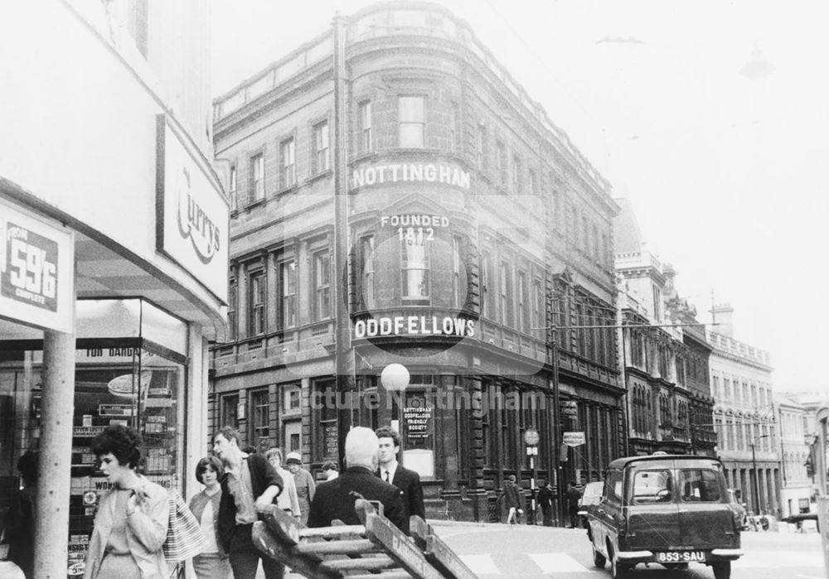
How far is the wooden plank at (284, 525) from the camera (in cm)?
496.1
